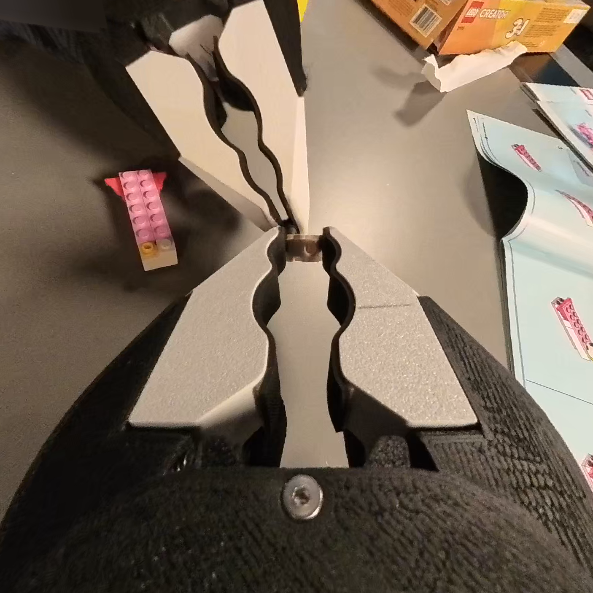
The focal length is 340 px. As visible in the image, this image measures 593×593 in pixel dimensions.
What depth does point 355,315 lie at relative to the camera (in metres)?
0.089

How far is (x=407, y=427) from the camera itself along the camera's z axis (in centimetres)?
6.6

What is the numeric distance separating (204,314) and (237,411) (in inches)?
1.19

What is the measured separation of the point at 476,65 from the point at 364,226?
298 mm

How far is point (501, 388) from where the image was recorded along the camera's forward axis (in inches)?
2.81

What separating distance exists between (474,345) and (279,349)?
0.104 metres

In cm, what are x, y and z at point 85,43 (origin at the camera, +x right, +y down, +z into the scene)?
(-8.5, -10.3, 13.0)

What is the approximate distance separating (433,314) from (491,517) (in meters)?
0.048

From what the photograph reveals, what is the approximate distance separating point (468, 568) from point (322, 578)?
0.019 metres

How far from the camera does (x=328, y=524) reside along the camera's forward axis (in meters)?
0.051

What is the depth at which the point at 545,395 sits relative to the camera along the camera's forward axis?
0.619 feet

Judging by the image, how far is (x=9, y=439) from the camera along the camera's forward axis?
5.28 inches

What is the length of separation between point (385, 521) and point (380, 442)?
0.013 meters

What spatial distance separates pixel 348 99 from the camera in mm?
284

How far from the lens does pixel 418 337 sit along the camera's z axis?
0.272 feet

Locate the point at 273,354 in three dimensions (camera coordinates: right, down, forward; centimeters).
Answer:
(-0.5, 1.3, 8.2)

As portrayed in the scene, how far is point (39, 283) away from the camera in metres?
0.160

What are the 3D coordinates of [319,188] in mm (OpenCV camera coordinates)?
(16, -76, 227)
